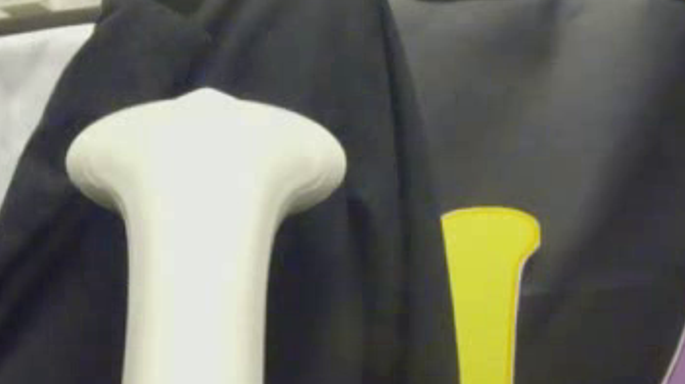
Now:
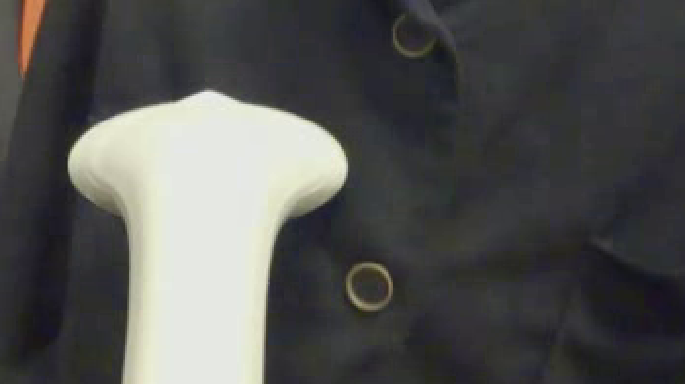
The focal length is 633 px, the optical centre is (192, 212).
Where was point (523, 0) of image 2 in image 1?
[46, 366]
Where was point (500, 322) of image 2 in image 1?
out of view
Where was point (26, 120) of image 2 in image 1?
out of view
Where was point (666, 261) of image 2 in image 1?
out of view
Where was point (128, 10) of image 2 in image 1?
out of view
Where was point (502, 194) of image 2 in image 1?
out of view
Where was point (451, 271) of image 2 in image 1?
out of view
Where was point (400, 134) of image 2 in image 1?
out of view
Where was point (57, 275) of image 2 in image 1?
out of view
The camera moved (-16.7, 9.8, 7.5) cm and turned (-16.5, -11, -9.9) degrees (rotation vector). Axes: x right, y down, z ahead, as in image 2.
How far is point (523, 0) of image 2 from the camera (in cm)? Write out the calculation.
Same point in image 1: (46, 366)
Lens distortion: too large to triangulate
Depth: about 24.0 cm
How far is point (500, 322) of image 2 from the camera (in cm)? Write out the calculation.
Same point in image 1: out of view, so can't triangulate
Depth: about 25.3 cm
